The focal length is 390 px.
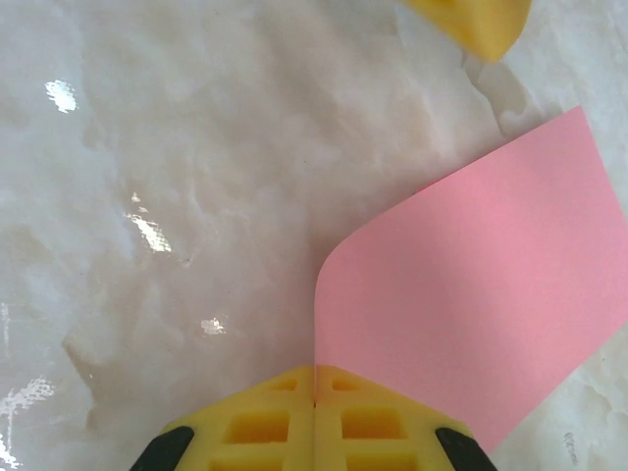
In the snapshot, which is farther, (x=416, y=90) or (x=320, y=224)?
(x=416, y=90)

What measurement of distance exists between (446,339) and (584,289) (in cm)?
7.9

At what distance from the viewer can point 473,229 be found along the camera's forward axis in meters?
0.15

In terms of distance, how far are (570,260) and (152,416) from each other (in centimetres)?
17.7

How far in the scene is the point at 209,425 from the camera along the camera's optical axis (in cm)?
6.4

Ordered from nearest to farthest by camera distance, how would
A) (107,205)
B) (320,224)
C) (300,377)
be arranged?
(300,377) → (107,205) → (320,224)

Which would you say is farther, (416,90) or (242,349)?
(416,90)

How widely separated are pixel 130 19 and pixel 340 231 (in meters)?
0.09

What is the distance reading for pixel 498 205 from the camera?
0.529ft

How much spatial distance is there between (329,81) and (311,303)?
0.264 feet

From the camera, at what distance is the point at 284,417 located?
0.07 metres

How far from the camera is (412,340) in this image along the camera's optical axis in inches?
5.45

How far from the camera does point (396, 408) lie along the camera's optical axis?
0.228 feet

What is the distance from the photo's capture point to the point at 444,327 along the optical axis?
5.65 inches

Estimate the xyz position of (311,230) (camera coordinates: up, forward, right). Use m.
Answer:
(0.003, 0.132, -0.001)

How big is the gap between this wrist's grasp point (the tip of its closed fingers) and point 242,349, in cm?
3.4

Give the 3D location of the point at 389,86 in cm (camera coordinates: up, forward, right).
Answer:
(6.0, 15.1, 2.9)

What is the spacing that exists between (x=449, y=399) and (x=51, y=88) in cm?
16.3

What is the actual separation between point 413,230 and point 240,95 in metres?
0.08

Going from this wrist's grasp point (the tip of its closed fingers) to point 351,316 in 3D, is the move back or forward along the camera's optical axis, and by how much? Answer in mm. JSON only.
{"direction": "forward", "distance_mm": 39}

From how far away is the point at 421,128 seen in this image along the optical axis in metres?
0.15

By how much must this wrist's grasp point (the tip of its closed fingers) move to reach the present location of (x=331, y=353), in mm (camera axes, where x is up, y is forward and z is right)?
(-3, 35, 5)

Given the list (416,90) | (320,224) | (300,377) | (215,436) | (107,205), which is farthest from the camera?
(416,90)

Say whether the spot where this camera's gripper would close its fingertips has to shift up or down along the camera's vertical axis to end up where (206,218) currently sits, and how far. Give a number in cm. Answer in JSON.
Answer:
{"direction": "up", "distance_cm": 4.2}

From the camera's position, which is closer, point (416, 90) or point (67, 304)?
point (67, 304)

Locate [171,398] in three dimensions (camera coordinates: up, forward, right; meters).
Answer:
(-0.046, 0.110, -0.041)

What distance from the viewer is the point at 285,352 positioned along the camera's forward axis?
124 mm
